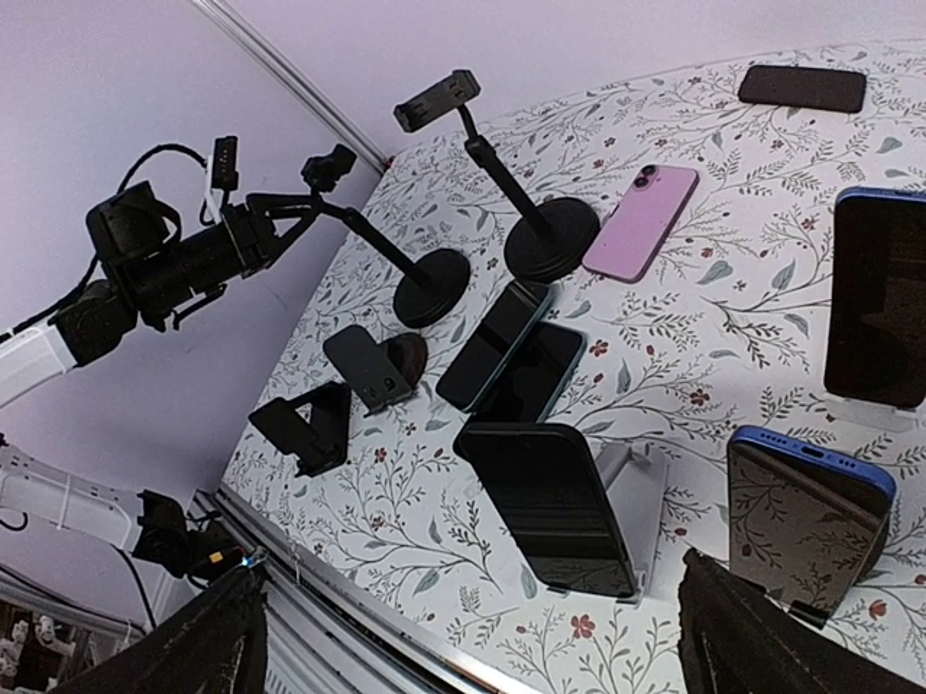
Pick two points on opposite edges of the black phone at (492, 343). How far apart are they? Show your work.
Actual size: about 14.5 cm
Edges: (450, 403), (536, 283)
Apparent size = sqrt((536 - 450)^2 + (403 - 283)^2) = 148 px
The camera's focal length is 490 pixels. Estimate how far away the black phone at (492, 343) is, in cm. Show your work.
Depth = focal length * actual size / apparent size = 490 * 14.5 / 148 = 48.0 cm
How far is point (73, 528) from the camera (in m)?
0.417
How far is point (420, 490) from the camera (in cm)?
45.3
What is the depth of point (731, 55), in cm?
49.2
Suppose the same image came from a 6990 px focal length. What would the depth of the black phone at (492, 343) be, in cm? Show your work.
Depth = focal length * actual size / apparent size = 6990 * 14.5 / 148 = 684.8 cm
